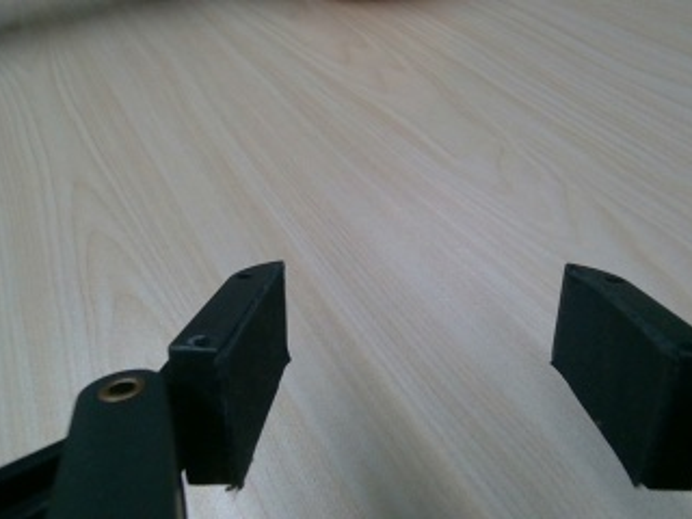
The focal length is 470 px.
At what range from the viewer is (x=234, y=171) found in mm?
234

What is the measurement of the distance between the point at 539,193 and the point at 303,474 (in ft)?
0.494

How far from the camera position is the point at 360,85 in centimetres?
27.4

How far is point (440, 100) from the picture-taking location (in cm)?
25.7

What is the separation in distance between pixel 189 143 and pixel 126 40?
14.5cm

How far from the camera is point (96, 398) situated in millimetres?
66

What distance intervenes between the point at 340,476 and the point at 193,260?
0.107 m

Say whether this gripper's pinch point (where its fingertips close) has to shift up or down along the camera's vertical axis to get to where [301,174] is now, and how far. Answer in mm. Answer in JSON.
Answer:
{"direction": "up", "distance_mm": 48}

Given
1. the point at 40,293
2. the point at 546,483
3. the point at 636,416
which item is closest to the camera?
the point at 636,416

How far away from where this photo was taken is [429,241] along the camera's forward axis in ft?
0.636

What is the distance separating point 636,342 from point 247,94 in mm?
256

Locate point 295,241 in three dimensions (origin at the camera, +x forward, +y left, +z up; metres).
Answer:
(0.201, 0.021, 0.008)

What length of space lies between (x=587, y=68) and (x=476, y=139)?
97 millimetres

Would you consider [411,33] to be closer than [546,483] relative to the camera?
No

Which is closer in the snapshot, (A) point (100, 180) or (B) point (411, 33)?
(A) point (100, 180)

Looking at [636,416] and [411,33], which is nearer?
[636,416]

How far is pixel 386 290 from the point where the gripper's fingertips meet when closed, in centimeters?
6.8

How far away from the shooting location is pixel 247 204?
0.218m

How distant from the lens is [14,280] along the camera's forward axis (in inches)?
7.98

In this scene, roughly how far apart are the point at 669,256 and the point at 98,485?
199 millimetres

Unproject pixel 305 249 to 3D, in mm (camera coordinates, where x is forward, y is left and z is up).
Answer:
(197, 16, 4)

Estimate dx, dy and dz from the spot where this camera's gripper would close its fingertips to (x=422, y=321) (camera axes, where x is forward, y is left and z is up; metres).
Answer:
(0.058, -0.012, -0.016)

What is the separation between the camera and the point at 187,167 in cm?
23.9

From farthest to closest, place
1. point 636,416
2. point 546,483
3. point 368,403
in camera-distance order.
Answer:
point 368,403 → point 546,483 → point 636,416

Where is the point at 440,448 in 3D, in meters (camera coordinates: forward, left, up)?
(0.141, -0.029, -0.057)

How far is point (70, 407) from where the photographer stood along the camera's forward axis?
0.535ft

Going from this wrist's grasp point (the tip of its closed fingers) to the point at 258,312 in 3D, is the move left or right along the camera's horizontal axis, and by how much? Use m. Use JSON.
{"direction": "left", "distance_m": 0.031}
